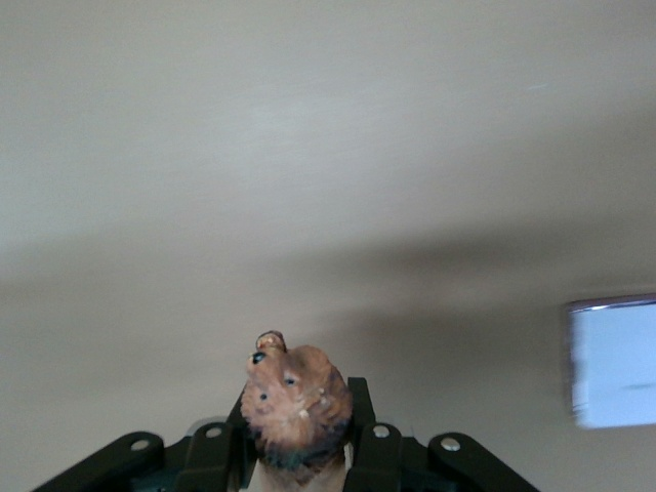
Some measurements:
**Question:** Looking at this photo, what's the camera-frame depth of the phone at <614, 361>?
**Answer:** ~10.2 in

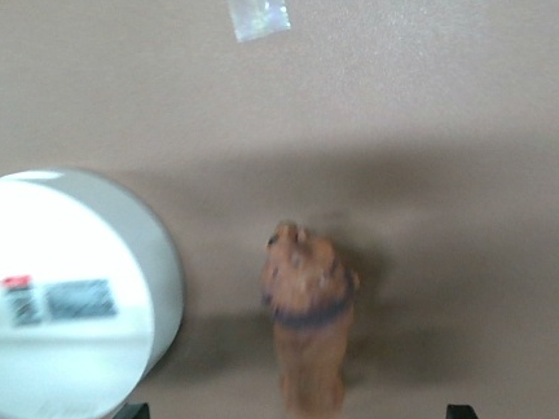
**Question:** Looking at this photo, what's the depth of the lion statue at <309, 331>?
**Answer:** ~6.8 in

